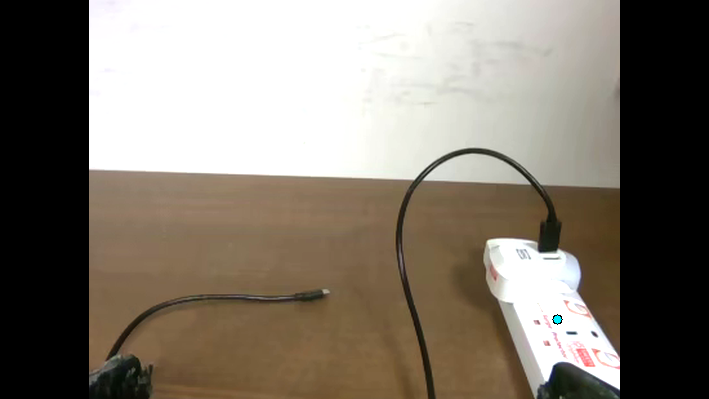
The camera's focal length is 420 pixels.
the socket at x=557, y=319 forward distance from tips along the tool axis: 19.3 centimetres
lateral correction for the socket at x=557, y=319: right
